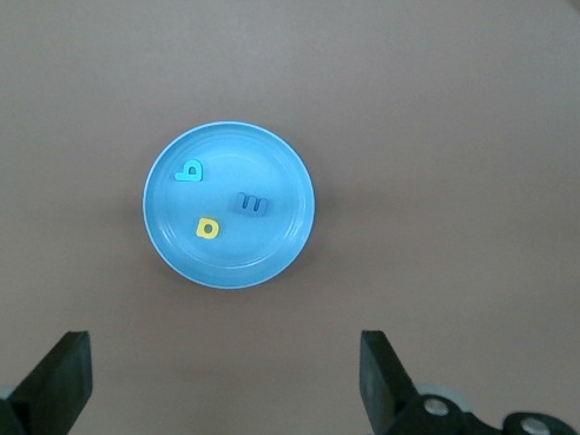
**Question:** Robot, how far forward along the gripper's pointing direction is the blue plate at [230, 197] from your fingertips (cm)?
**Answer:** 38.2 centimeters

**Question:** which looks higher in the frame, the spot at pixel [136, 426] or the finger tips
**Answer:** the finger tips

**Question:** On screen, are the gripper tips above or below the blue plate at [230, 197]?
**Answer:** below

